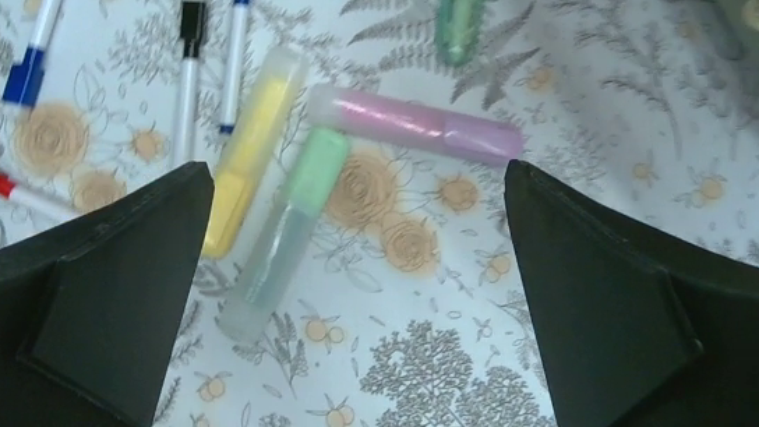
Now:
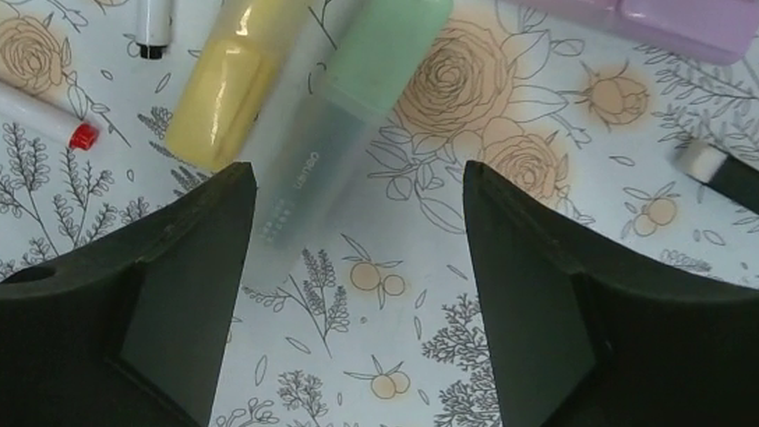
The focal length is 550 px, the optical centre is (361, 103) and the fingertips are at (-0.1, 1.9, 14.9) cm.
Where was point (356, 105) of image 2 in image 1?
[301, 205]
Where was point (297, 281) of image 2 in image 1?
[270, 338]
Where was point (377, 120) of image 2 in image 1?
[314, 214]
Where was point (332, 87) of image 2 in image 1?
[287, 196]
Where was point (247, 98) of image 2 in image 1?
[235, 209]
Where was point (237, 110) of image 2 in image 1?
[229, 217]
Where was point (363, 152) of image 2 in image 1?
[308, 239]
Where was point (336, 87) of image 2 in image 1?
[289, 196]
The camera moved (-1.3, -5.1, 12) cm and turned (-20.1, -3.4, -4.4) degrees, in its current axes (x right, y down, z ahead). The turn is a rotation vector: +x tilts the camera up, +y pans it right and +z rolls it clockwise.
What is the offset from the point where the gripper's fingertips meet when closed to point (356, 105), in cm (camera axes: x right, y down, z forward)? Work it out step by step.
Same point in image 1: (301, 205)
Lens distortion: small
Corrected for the turn = (301, 205) rotated by (20.1, 3.4, 4.4) degrees = (334, 7)
Parallax in y = 7 - 105 = -98 px
Pixels from centre = 7 - 103 = -96 px
Depth = (focal length * move down - pixels from centre * move ahead) / parallax = (550 * (-5.1) - (-96) * 12) / (-98) = (-2805 - (-1152)) / (-98) = -1653 / (-98) = 16.9 cm
Right of the camera = (x - centre x) * depth / focal length = (356 - 361) * 16.9 / 550 = -0.2 cm
Down from the camera = (y - centre y) * depth / focal length = (105 - 103) * 16.9 / 550 = 0.1 cm
Offset = (right, down, depth) - fingertips = (-0.2, 0.1, 16.9) - (-0.1, 1.9, 14.9) = (-0.1, -1.8, 2.0) cm
Would the fingertips close on that exact spot? no
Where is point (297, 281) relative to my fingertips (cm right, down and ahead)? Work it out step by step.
Same point in image 1: (270, 338)
Lens distortion: small
Corrected for the turn = (270, 338) rotated by (20.1, 3.4, 4.4) degrees = (300, 126)
Parallax in y = 126 - 281 = -155 px
Pixels from centre = 126 - 103 = 23 px
Depth = (focal length * move down - pixels from centre * move ahead) / parallax = (550 * (-5.1) - 23 * 12) / (-155) = (-2805 - 276) / (-155) = -3081 / (-155) = 19.9 cm
Right of the camera = (x - centre x) * depth / focal length = (297 - 361) * 19.9 / 550 = -2.3 cm
Down from the camera = (y - centre y) * depth / focal length = (281 - 103) * 19.9 / 550 = 6.4 cm
Offset = (right, down, depth) - fingertips = (-2.3, 6.4, 19.9) - (-0.1, 1.9, 14.9) = (-2.2, 4.5, 5.0) cm
Would the fingertips close on that exact spot? no
